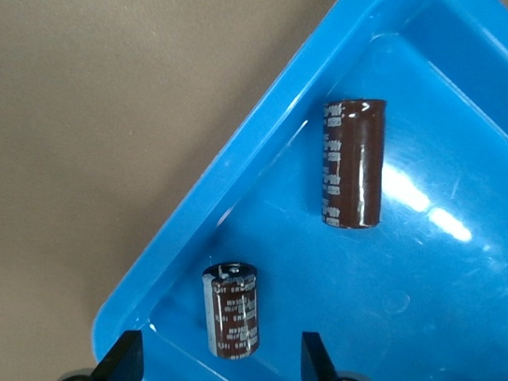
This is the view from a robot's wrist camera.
On the horizontal axis of the image, the gripper is positioned relative to the dark brown capacitor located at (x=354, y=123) on the left.
For the dark brown capacitor versus the blue tray located at (x=422, y=299) in the camera frame, the vertical direction is up.
For it to be horizontally centred in the picture, the blue tray located at (x=422, y=299) would have to travel to the left.
